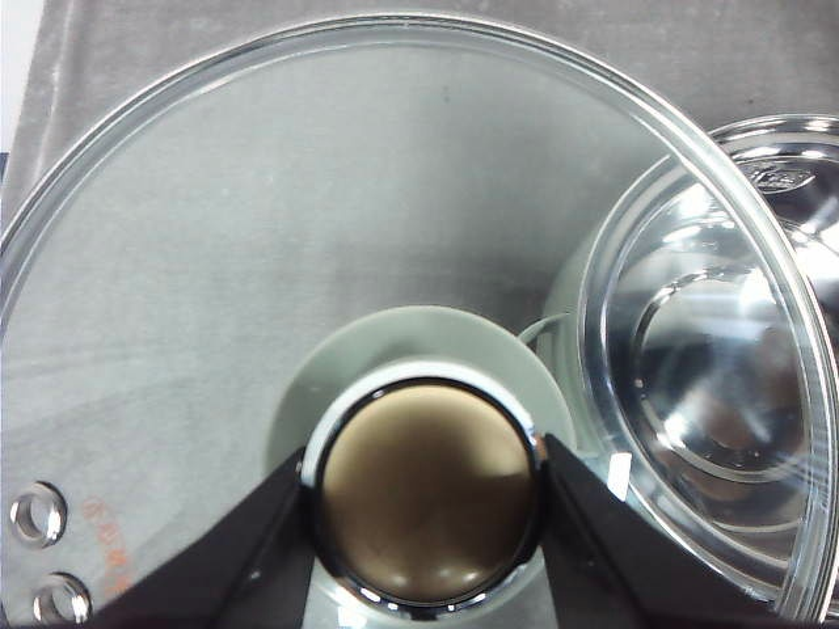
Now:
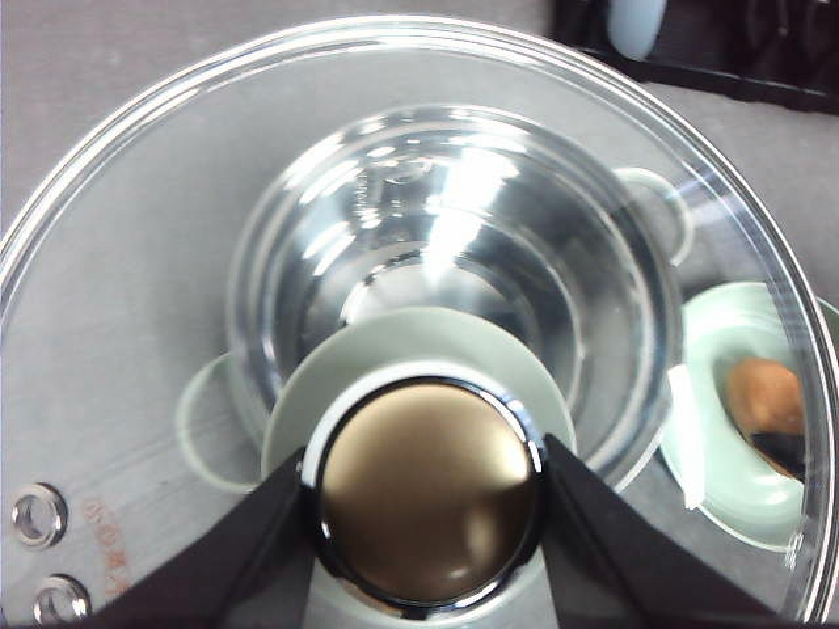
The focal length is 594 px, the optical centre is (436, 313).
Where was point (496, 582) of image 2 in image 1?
moved
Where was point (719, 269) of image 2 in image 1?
out of view
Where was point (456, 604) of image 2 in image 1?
moved
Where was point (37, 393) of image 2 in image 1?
[348, 290]
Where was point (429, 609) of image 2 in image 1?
moved
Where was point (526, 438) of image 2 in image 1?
moved
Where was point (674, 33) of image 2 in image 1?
out of view
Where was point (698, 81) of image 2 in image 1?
out of view
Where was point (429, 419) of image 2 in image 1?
moved
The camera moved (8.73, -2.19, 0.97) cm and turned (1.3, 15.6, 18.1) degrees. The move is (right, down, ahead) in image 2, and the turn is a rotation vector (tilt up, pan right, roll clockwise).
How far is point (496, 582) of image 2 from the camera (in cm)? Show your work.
Same point in image 1: it moved, so can't triangulate
Depth ≈ 10.3 cm
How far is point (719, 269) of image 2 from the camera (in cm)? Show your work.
Same point in image 1: out of view, so can't triangulate
Depth ≈ 49.6 cm
